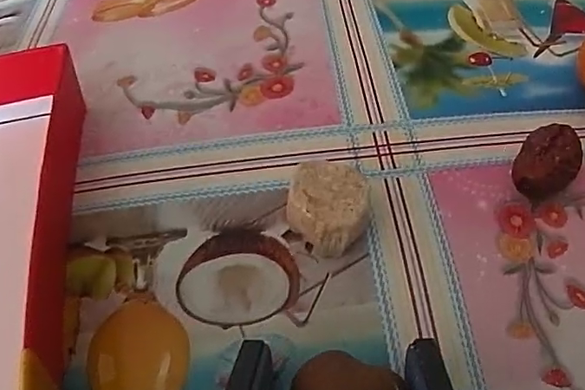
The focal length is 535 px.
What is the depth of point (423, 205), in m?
0.16
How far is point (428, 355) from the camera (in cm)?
11.3
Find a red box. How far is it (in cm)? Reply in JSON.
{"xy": [61, 139], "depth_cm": 14.8}
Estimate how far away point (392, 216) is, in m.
0.15
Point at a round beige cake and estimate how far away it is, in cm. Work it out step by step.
Position in the image: (328, 208)
Opposite edges: (327, 161), (327, 259)
Apparent size = 259 - 161 = 98 px
True size ≈ 2.7 cm
Depth = focal length * true size / apparent size = 535 * 2.7 / 98 = 14.7 cm
